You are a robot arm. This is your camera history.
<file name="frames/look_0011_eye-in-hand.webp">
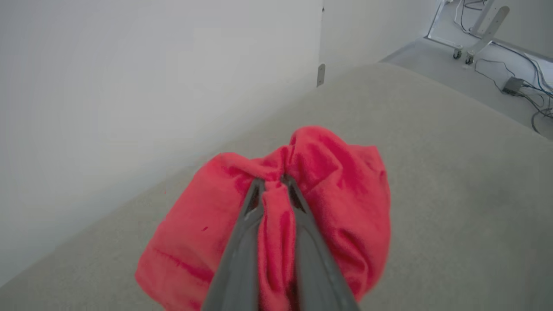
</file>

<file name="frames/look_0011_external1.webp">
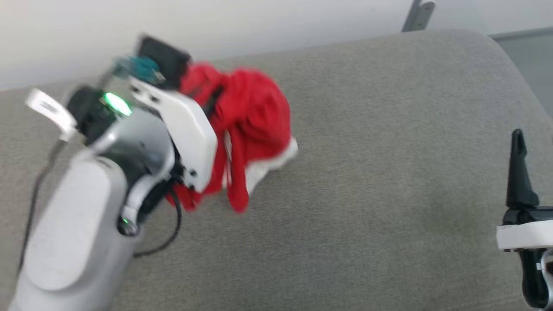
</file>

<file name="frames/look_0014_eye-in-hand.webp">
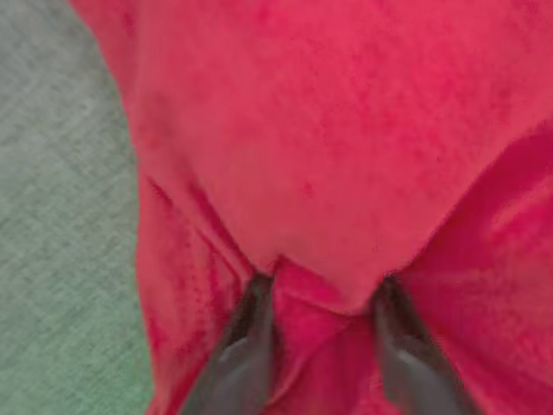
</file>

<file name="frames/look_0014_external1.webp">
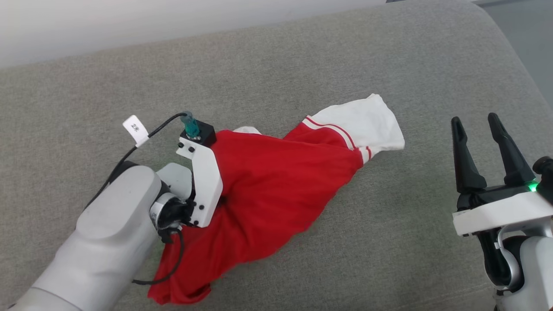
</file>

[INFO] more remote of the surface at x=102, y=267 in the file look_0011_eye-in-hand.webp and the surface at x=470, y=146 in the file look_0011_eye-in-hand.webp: The surface at x=470, y=146 in the file look_0011_eye-in-hand.webp.
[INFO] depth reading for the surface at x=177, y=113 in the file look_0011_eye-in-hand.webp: 0.459 m.
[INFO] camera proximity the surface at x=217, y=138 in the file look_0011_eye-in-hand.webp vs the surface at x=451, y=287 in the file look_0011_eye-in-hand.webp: The surface at x=451, y=287 in the file look_0011_eye-in-hand.webp.
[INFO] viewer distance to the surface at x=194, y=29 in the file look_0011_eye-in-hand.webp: 0.387 m.
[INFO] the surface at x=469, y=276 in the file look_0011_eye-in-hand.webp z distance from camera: 0.257 m.
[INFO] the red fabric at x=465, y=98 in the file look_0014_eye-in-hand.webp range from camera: 0.075 m.
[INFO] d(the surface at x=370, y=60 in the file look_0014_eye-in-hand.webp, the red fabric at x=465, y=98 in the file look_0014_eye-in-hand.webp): 0.020 m.
